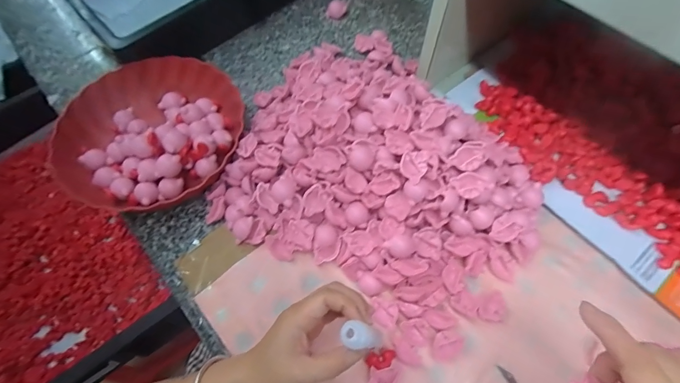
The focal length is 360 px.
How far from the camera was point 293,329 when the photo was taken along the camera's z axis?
1.014ft

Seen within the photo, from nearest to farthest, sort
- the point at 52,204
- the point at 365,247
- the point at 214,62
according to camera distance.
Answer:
the point at 365,247 → the point at 214,62 → the point at 52,204

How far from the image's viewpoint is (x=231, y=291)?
16.09 inches

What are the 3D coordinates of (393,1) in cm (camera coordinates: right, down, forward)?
(9.6, -34.0, 64.3)

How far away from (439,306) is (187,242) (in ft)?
1.00

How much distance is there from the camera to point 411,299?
1.288 ft

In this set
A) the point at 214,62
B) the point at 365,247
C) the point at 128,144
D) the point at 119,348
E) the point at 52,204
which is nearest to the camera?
the point at 365,247

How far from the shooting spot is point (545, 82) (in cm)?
49.7

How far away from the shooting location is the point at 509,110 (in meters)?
0.48

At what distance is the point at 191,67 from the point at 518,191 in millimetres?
477

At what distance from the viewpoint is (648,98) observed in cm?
48.2

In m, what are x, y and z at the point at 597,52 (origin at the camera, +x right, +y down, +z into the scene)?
(0.377, -0.204, 0.526)

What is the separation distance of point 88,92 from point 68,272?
33.6cm

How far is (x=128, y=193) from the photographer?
0.44 meters

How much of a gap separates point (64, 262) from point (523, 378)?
0.78 metres

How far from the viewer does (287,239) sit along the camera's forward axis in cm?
42.0

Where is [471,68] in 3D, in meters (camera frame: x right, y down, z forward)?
(0.201, -0.188, 0.548)

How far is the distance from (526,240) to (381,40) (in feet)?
1.23

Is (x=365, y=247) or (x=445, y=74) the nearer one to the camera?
(x=365, y=247)

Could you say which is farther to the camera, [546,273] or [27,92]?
[27,92]

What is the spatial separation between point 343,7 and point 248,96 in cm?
23.5

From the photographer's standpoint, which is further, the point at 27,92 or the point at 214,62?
the point at 27,92

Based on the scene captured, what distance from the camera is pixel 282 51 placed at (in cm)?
59.0
